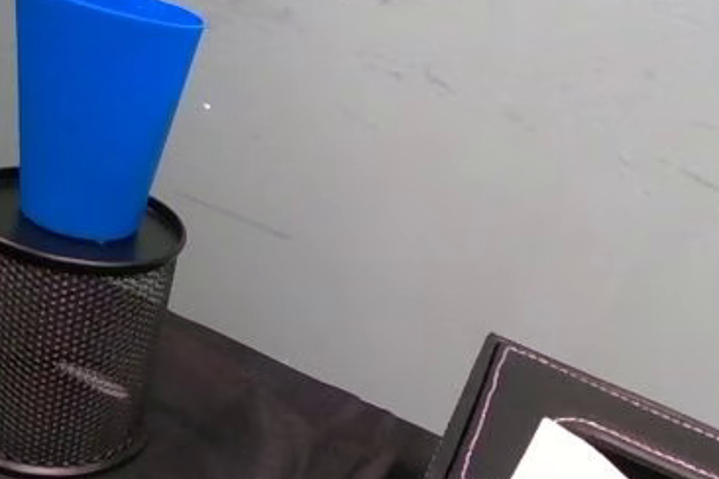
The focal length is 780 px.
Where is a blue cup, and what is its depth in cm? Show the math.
Pixel: (107, 52)
Edge pixels: (17, 86), (167, 134)
Span in the image = sqrt((167 - 17)**2 + (134 - 86)**2) = 157 px
Actual span ~ 5.1 cm
Depth = focal length * actual span / span in the image = 780 * 5.1 / 157 = 25.3 cm
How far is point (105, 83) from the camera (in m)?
0.25
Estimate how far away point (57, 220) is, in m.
0.28
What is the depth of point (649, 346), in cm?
67.2
